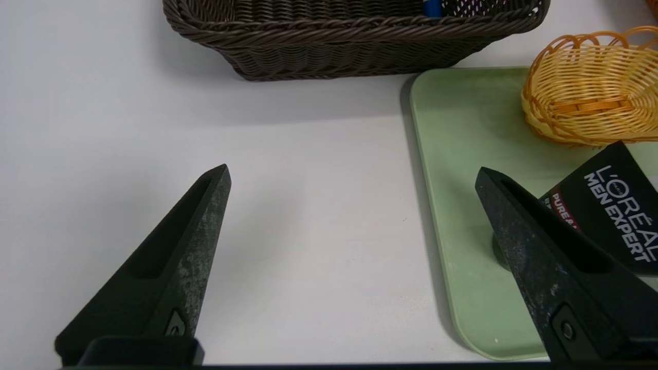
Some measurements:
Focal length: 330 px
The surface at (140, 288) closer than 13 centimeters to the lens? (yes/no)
Yes.

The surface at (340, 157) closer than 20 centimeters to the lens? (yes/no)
No.

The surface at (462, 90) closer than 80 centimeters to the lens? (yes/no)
Yes.

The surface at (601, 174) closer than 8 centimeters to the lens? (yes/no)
No.

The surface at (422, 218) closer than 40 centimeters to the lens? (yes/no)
Yes.

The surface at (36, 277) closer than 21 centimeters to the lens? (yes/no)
No.

